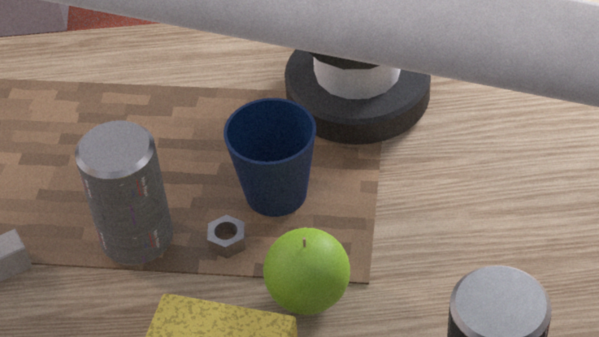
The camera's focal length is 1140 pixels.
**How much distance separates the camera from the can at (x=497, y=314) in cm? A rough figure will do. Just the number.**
82

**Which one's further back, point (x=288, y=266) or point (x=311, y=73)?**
point (x=311, y=73)

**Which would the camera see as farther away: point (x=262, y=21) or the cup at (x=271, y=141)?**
cup at (x=271, y=141)

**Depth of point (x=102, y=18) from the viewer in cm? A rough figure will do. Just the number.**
254

